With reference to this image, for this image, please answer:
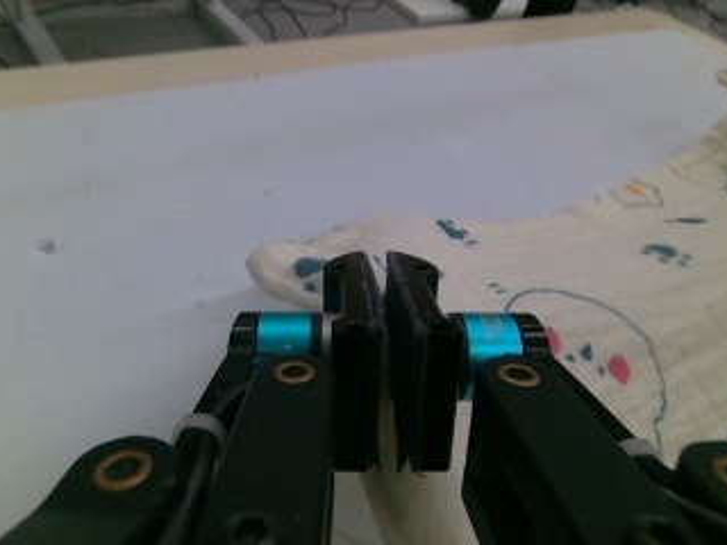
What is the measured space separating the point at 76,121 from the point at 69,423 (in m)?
0.148

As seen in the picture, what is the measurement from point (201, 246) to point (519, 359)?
135 millimetres

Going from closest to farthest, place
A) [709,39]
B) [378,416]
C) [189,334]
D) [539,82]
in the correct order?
[378,416]
[189,334]
[539,82]
[709,39]

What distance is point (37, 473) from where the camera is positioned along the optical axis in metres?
0.119

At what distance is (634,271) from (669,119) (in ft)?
0.552

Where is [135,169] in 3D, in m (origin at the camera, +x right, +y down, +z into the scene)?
(-0.096, -0.044, 0.201)

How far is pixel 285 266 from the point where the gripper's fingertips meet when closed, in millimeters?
62

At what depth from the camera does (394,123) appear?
0.856 ft

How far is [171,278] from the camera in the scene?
0.549ft

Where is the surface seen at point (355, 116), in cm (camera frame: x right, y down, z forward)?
(-0.5, -8.2, 25.9)

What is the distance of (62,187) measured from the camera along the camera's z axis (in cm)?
18.6

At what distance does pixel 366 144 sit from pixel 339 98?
0.042m

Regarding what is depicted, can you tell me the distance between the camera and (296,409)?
0.063m

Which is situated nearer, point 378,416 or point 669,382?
point 378,416

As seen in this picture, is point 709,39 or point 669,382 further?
point 709,39

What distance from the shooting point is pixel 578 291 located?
0.647 feet

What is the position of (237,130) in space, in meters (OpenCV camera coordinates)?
(-0.060, -0.068, 0.232)

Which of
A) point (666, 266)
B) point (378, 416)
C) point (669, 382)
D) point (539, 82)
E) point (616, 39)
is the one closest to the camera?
point (378, 416)

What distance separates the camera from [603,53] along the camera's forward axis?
1.249 feet

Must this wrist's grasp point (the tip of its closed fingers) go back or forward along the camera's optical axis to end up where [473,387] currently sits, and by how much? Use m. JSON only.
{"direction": "back", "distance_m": 0.037}

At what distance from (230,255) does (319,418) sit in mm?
128

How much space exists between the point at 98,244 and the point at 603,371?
182mm

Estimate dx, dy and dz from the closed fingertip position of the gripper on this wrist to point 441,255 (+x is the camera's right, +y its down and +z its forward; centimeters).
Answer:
(2.9, -1.4, 8.2)

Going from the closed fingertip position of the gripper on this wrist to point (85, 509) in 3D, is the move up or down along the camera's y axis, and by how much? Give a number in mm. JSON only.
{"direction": "down", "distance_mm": 17}

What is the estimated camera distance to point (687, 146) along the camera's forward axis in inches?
11.97

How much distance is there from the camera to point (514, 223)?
0.221 m
